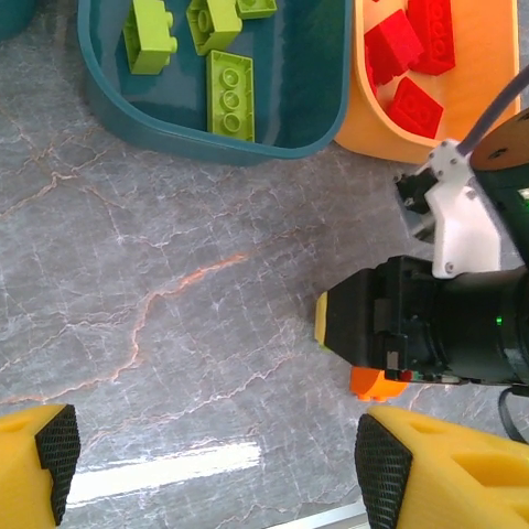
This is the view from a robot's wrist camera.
If arms enter from the left and right edges of the photo and the nearer arm always does the grasp, should the right arm take the orange tub at (485, 24)? Answer: yes
To make the centring error on the orange tub at (485, 24) worse, should the camera be rotated right or left? Answer: left
Should someone behind the camera, looking the same way, grab the lime green lego at (149, 43) with their right or left hand if they want to reach across their body? Answer: right
